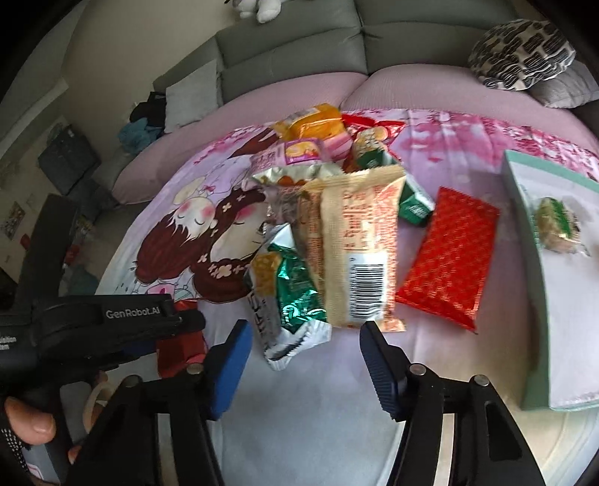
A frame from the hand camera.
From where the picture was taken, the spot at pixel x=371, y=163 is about 168 millimeters away.
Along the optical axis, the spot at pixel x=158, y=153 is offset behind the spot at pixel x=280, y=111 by 339 millimeters.
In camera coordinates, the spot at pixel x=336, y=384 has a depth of 123 millimeters.
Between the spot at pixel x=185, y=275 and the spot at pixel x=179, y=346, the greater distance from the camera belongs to the spot at pixel x=185, y=275.
